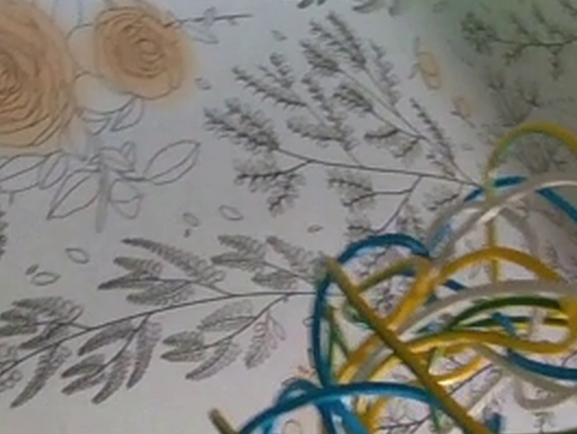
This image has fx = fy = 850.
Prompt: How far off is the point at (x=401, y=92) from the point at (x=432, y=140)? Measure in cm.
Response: 1.9 cm.

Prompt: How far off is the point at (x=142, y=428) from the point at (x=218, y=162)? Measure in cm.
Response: 7.5 cm.

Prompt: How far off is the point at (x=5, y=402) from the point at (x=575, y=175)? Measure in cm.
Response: 23.7 cm.

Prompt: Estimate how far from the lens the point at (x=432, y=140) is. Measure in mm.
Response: 291 mm.

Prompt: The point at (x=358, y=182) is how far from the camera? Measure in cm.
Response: 26.0 cm.

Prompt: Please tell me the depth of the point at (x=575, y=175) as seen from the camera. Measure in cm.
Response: 33.0 cm.

